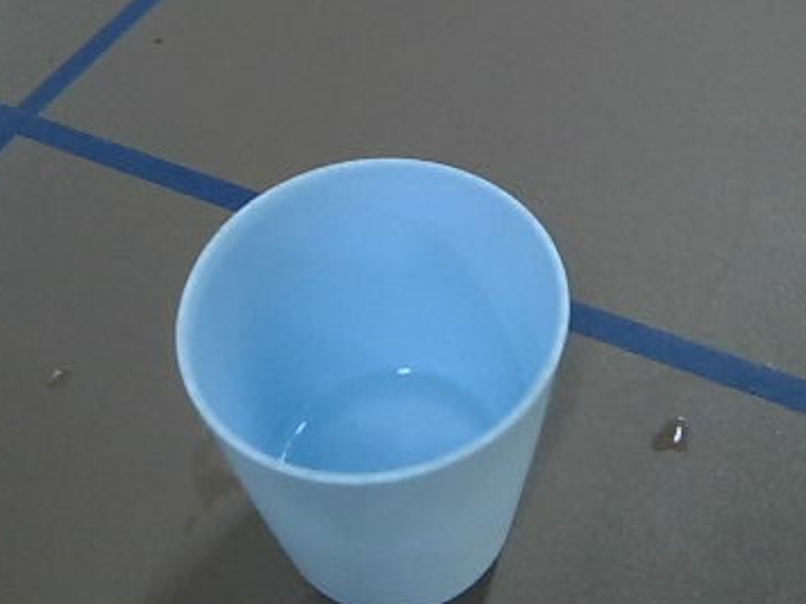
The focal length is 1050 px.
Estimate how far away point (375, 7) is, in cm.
40.0
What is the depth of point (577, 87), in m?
0.36
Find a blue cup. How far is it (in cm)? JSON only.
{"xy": [373, 321], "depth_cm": 26.0}
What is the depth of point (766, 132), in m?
0.34
